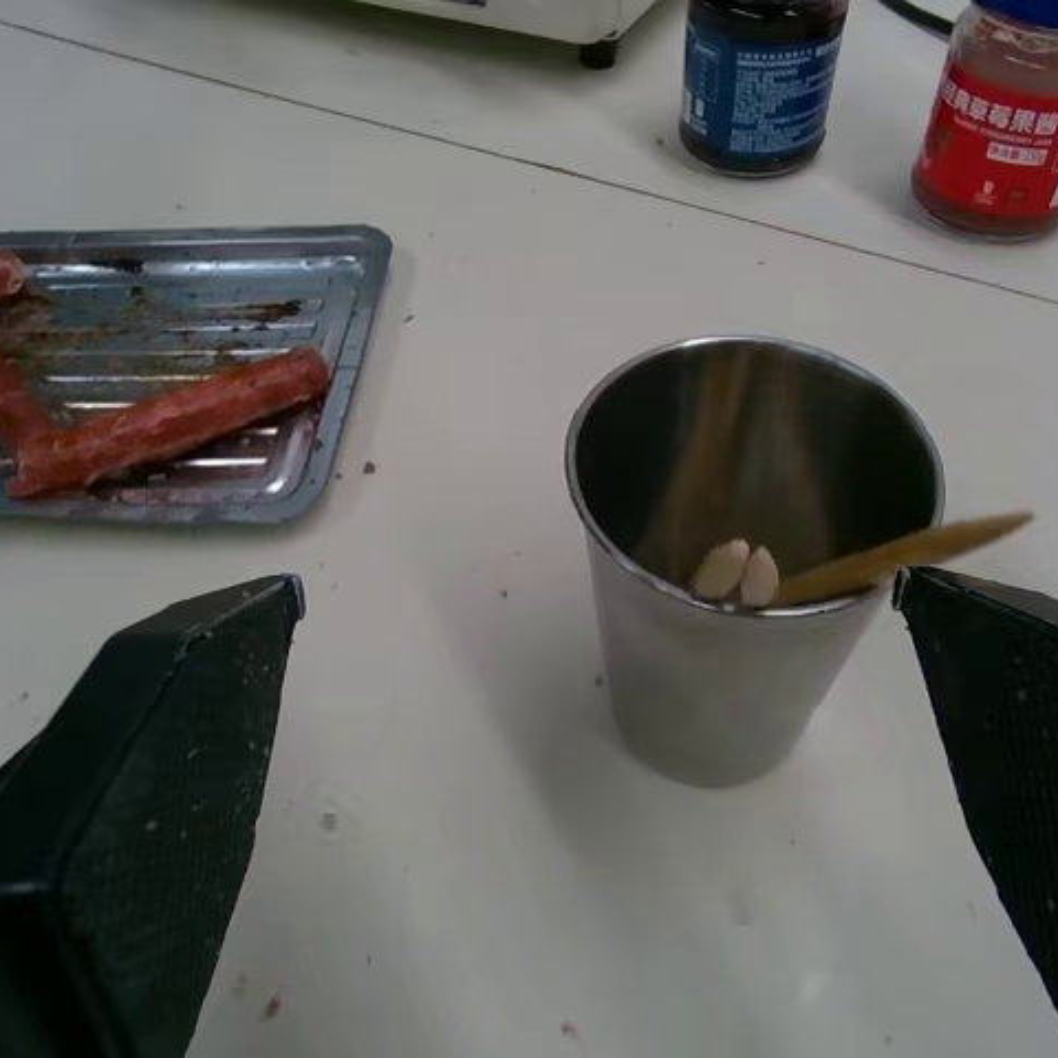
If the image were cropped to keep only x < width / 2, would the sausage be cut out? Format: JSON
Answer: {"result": "no"}
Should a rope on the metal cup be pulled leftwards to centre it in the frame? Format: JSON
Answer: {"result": "yes"}
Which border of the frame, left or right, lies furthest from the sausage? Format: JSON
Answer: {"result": "right"}
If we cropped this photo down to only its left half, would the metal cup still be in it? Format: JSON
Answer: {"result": "no"}
